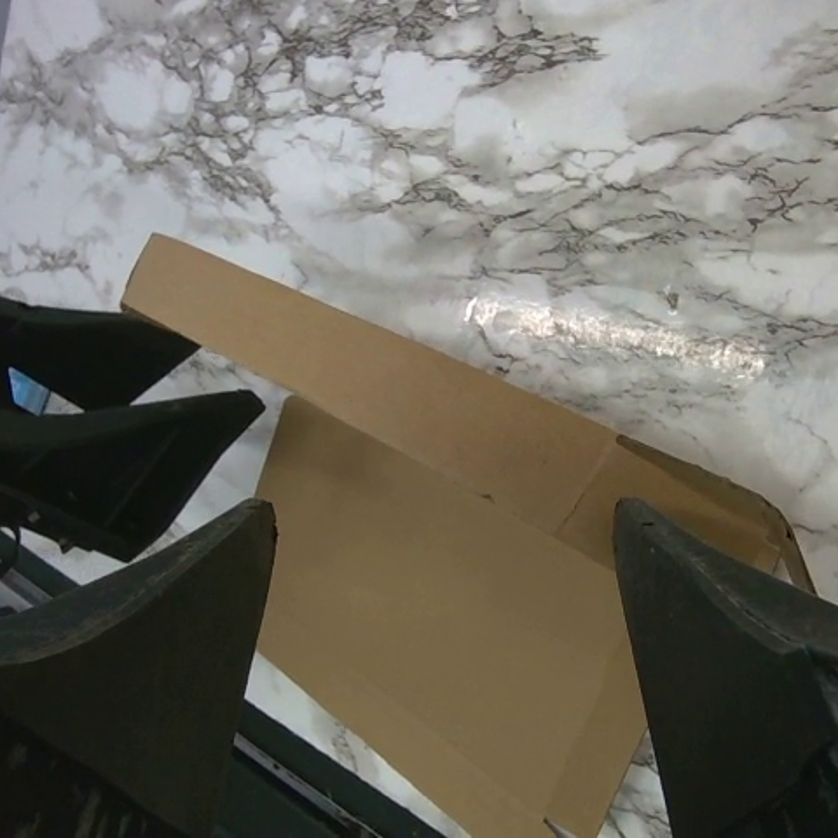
Please report the distance between the fingertips and the box at <442, 610>.
(A) 4.5 centimeters (B) 9.5 centimeters (C) 41.7 centimeters (D) 19.9 centimeters

(D)

